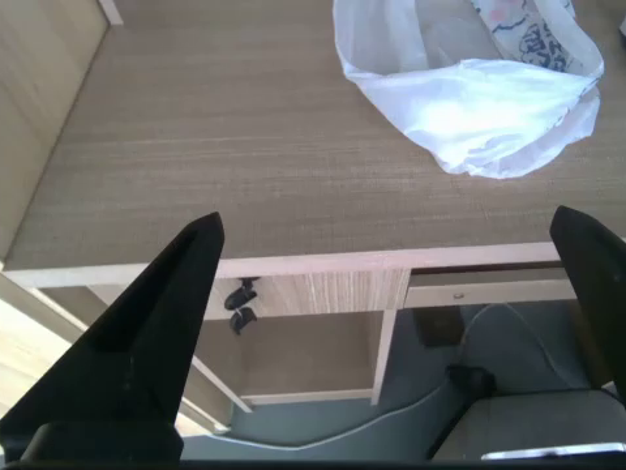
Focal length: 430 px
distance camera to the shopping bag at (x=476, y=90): 12 inches
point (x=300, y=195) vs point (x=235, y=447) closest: Point (x=300, y=195)
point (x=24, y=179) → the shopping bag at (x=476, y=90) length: 14 inches
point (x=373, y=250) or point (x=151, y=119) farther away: Point (x=151, y=119)
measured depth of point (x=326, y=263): 13 inches
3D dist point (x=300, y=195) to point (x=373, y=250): 3 inches
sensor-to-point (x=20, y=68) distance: 14 inches
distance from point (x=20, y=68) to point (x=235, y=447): 30 inches
